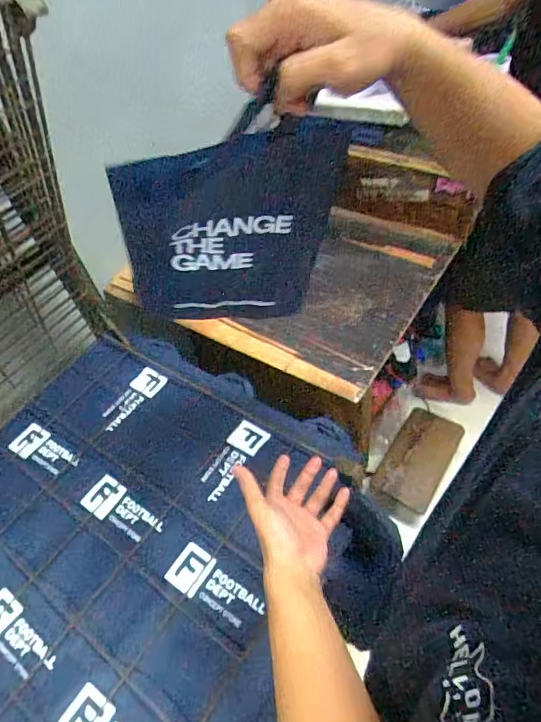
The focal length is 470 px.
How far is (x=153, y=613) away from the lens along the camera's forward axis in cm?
65.9

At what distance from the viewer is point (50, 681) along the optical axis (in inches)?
24.59

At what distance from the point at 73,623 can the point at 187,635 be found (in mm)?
170

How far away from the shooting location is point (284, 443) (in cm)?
79.6

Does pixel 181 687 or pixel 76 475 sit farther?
pixel 76 475

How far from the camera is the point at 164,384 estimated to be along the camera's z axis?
92.5 centimetres

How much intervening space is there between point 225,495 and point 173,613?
0.180m

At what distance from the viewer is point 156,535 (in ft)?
2.392

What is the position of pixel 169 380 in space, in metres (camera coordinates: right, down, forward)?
(-0.202, 0.039, 0.930)

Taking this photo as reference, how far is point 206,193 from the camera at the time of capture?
0.503 metres

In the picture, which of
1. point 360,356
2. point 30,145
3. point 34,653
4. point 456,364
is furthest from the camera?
point 456,364

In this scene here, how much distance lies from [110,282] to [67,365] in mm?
294

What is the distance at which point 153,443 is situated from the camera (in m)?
0.837

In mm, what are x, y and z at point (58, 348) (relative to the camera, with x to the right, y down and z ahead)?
(-442, -26, 974)

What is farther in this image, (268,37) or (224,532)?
(224,532)

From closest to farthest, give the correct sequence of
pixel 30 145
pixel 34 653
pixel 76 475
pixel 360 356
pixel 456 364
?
pixel 30 145
pixel 34 653
pixel 76 475
pixel 360 356
pixel 456 364

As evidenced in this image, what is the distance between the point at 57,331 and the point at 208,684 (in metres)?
0.684

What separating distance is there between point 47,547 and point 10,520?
96 millimetres

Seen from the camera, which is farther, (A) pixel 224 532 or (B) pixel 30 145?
(A) pixel 224 532

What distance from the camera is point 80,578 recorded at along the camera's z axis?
0.704 meters

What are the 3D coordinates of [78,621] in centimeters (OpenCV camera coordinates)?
(-27.4, 37.2, 66.6)

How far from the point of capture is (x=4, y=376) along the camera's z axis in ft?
2.907

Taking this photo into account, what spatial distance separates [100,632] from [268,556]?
36.9 cm
